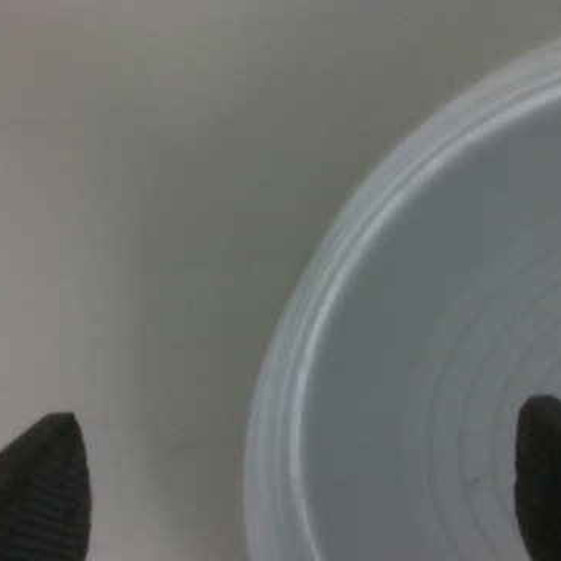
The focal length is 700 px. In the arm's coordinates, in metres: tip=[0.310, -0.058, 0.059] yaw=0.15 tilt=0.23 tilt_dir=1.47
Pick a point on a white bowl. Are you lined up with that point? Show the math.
White bowl: at (549, 259)
Where the gripper would land: (297, 389)
Error right in the image ≈ 0.055 m
Error up in the image ≈ 0.026 m
Image right, in the arm's axes = (cos(yaw), sin(yaw)) = (cos(0.15), sin(0.15)) = (0.989, 0.149)
Image up, in the arm's axes = (-sin(yaw), cos(yaw)) = (-0.149, 0.989)
Move = error right * image right + error up * image up = 0.055 * (0.989, 0.149) + 0.026 * (-0.149, 0.989) = (0.051, 0.034) m
New position = tip + move = (0.310, -0.058) + (0.051, 0.034) = (0.361, -0.024) m
Distance to move = sqrt(0.051^2 + 0.034^2) = 0.061 m
Lined up (within 0.02 m)? 0.061 >= 0.02, so no
